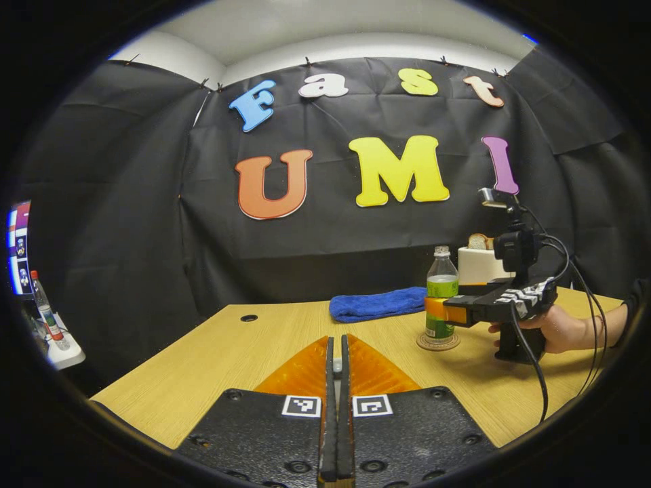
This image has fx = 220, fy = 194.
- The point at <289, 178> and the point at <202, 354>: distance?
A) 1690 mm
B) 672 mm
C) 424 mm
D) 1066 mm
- B)
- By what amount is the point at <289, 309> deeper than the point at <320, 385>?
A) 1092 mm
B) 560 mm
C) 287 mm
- B)
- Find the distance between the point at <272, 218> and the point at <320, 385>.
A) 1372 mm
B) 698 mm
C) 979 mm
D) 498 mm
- B)
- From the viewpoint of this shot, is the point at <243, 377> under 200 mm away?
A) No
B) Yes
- A)
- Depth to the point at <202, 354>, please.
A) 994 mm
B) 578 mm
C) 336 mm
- C)
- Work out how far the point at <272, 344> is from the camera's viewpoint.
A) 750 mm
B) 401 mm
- B)
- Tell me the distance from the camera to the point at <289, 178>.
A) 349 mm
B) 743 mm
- B)
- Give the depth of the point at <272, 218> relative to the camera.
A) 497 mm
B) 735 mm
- B)
